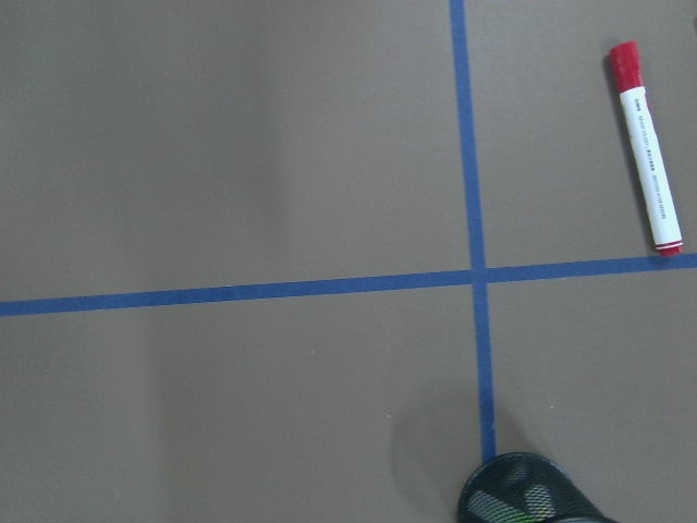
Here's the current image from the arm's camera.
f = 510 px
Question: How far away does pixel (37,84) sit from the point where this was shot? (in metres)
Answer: About 0.353 metres from the camera.

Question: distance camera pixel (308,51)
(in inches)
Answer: Depth: 13.8 inches.

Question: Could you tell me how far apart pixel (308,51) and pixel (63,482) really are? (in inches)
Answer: 13.6 inches

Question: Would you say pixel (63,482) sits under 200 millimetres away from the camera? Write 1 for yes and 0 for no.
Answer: 0

